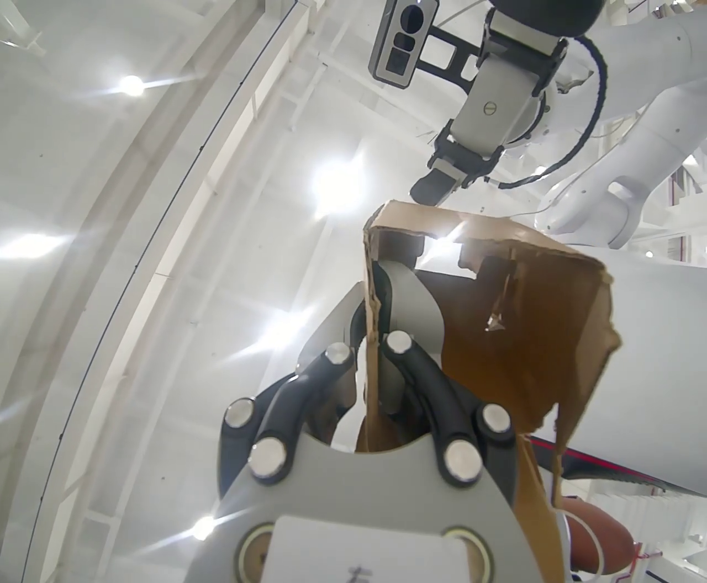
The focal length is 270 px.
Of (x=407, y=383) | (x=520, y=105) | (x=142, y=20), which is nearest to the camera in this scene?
(x=407, y=383)

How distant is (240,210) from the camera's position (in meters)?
3.85

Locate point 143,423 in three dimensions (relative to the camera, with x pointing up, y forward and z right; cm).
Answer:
(-218.5, 363.5, -332.9)

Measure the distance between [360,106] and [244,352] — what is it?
4085 millimetres

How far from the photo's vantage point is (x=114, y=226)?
322.7 centimetres

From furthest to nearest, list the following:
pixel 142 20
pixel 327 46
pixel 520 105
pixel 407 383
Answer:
pixel 327 46
pixel 142 20
pixel 520 105
pixel 407 383

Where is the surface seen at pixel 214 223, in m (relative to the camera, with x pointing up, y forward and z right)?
(0.806, 3.809, -2.213)

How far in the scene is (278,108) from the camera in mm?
3832

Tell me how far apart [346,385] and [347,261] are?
393.1 cm

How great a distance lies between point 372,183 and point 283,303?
2256 millimetres

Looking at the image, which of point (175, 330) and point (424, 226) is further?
point (175, 330)

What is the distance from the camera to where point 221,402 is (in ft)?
12.92

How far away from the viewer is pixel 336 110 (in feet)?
12.65

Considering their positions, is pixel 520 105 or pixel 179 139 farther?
pixel 179 139

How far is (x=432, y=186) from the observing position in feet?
0.66

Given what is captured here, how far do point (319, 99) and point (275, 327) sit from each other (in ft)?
11.39

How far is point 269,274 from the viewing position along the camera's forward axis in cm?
394.9

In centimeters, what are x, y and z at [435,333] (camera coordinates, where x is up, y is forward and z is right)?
(-2.0, 9.7, 2.6)

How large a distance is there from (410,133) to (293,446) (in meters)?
4.48

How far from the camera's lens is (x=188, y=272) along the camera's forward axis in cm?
373.4

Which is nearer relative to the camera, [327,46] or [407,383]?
[407,383]

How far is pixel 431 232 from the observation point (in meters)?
0.09

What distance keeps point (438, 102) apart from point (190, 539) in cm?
778.1
